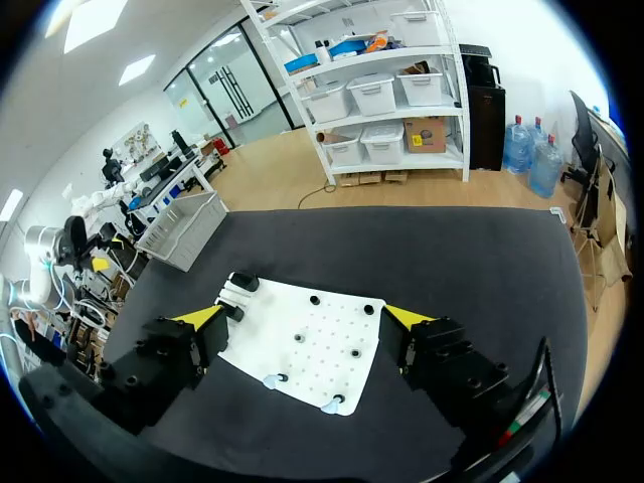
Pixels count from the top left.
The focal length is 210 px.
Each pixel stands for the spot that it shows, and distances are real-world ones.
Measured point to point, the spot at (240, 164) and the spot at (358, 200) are 2.41 metres apart.
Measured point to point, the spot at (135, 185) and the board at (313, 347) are 1.94 metres apart.
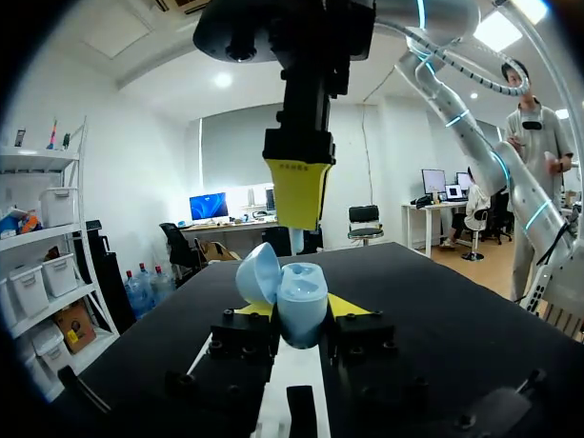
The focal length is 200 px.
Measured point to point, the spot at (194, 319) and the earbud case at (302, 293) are 0.31 metres apart.
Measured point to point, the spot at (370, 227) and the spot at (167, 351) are 2.17 metres apart.
